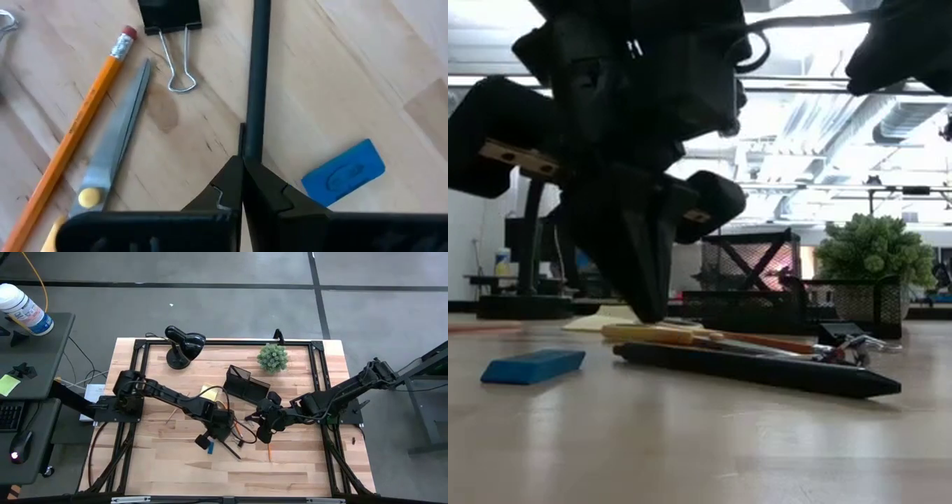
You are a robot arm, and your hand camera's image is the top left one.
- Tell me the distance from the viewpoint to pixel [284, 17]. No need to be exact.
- around 13 cm
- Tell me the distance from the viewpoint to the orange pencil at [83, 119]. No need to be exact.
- around 12 cm
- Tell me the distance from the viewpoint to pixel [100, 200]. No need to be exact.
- around 12 cm
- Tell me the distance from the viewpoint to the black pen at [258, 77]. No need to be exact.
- around 12 cm
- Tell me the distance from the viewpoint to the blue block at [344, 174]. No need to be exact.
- around 13 cm
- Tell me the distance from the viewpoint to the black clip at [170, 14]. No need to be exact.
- around 12 cm
